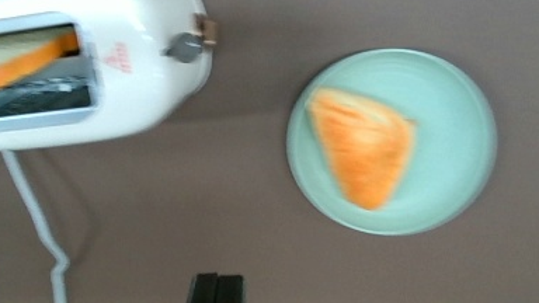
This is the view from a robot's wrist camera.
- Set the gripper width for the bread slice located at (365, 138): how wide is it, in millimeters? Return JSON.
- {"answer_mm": 103}
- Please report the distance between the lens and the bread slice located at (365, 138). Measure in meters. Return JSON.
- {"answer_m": 0.53}
